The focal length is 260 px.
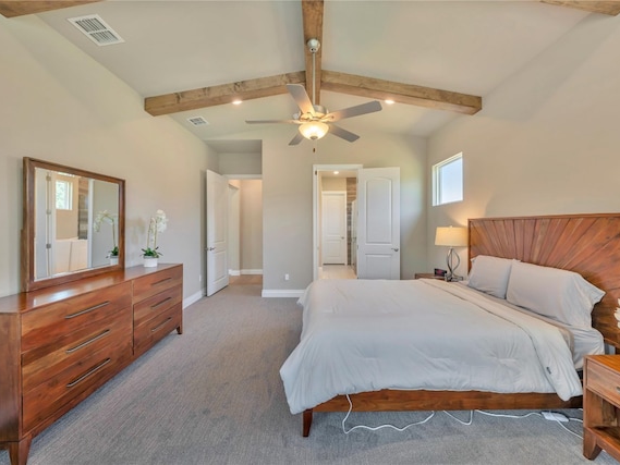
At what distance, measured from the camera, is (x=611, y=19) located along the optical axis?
1824mm

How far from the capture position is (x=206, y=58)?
2.73 metres

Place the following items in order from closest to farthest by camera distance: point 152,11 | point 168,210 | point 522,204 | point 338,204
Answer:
point 152,11
point 522,204
point 168,210
point 338,204

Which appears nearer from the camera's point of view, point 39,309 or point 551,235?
point 39,309

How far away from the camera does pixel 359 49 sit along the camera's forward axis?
2.70m

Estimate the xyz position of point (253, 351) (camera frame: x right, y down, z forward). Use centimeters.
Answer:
(-59, 125, 278)

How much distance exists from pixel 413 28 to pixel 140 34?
7.83ft

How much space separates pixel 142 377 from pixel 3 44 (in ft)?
8.75

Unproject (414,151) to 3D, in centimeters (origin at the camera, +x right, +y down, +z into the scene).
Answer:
(190, -146, 475)

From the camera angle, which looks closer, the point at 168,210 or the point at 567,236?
the point at 567,236

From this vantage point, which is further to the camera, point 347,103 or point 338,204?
point 338,204

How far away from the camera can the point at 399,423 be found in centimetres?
176

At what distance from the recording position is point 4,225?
5.98ft

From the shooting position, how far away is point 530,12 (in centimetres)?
199

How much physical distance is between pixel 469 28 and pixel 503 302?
2.38 m

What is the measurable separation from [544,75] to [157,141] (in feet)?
14.2

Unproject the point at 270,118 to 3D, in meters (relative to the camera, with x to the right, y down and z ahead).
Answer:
(-0.65, -1.90, 4.38)

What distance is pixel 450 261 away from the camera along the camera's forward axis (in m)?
3.87

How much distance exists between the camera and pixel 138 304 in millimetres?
2458

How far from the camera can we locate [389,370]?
1.65m

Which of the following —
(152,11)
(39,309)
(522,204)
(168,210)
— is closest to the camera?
(39,309)

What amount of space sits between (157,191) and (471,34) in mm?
3874

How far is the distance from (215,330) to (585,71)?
434 centimetres
